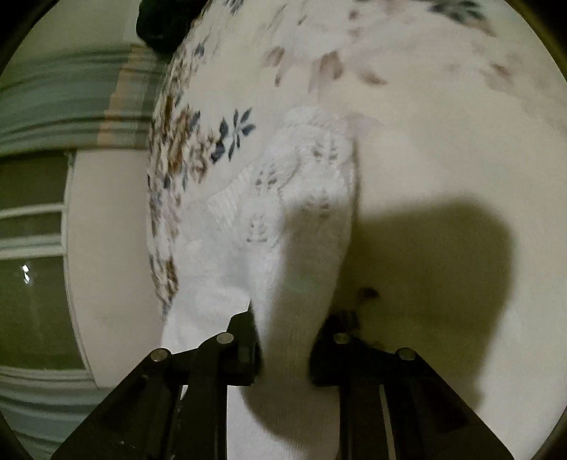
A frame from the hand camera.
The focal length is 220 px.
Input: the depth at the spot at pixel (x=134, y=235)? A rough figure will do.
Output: Roughly 98 cm
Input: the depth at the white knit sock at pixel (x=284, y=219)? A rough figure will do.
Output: Roughly 10 cm
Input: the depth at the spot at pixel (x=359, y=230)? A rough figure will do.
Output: Roughly 11 cm
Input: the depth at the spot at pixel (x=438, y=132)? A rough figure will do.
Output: Roughly 7 cm
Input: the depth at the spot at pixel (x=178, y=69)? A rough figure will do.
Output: Roughly 55 cm
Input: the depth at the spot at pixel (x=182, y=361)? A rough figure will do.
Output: Roughly 7 cm
